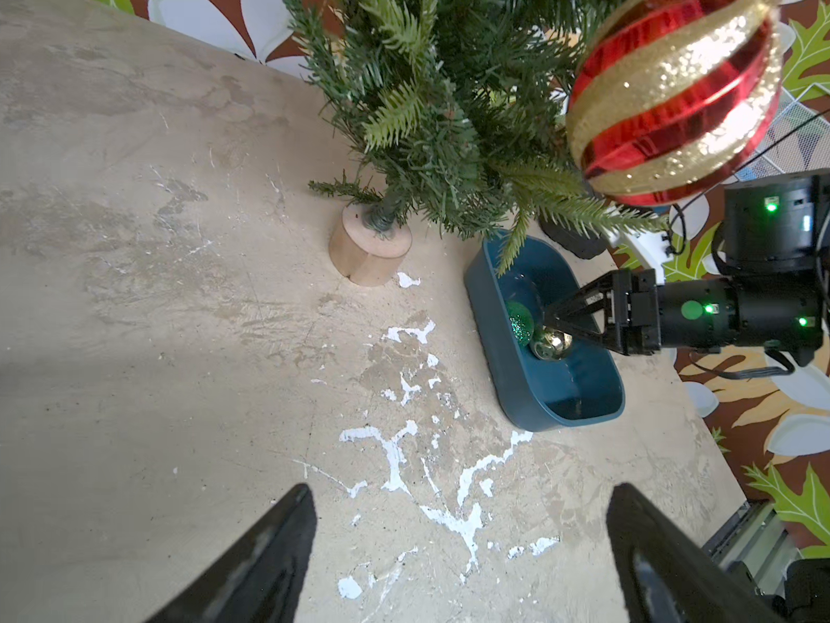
Prompt: Taking image rows numbered from the top, is the row of the green ornament at pixel x=523, y=323 minus the row of the large red-and-gold ornament at pixel x=671, y=109 positive or negative?
A: negative
B: positive
Response: B

Prompt: In an image editor, if I drag the gripper horizontally until it overlaps the green ornament at pixel x=523, y=323, which direction, right or left, do I drag?
A: right
B: left
Response: A

Prompt: Which side of the photo is the large red-and-gold ornament at pixel x=671, y=109 not on, right or left?
A: right
B: left
Response: B

